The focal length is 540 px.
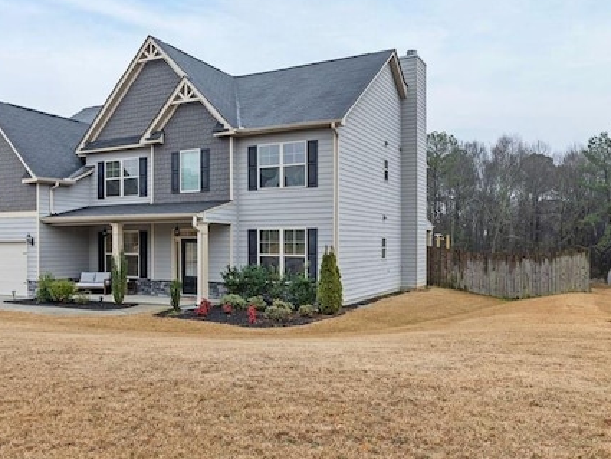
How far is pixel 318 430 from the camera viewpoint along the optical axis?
4.72 metres

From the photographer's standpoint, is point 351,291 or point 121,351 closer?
point 121,351

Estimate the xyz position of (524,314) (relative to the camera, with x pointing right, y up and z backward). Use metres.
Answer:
(5.88, -2.31, -15.02)

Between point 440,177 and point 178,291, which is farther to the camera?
point 440,177

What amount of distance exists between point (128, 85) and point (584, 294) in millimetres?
19491

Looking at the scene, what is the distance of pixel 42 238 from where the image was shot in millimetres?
19461

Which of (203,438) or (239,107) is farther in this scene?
(239,107)

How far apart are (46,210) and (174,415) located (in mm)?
16933

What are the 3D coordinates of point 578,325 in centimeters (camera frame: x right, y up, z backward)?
(587, -209, -1209)

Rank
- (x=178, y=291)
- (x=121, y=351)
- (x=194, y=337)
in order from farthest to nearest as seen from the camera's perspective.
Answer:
(x=178, y=291) → (x=194, y=337) → (x=121, y=351)

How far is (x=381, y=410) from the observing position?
521cm

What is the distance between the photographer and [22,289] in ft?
65.1

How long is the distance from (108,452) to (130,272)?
16118 millimetres

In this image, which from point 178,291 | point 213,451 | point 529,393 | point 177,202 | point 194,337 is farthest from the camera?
point 177,202

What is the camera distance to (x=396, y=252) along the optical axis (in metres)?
22.1

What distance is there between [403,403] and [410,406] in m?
0.09

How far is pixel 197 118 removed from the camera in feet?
60.8

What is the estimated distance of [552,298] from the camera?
19.5 m

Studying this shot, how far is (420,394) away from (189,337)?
23.9 feet

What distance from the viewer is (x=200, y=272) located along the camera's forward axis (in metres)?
16.6

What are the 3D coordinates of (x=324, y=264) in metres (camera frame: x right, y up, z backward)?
(0.52, -1.01, -15.72)

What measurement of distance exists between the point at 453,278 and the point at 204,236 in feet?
41.6

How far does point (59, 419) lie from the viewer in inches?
198
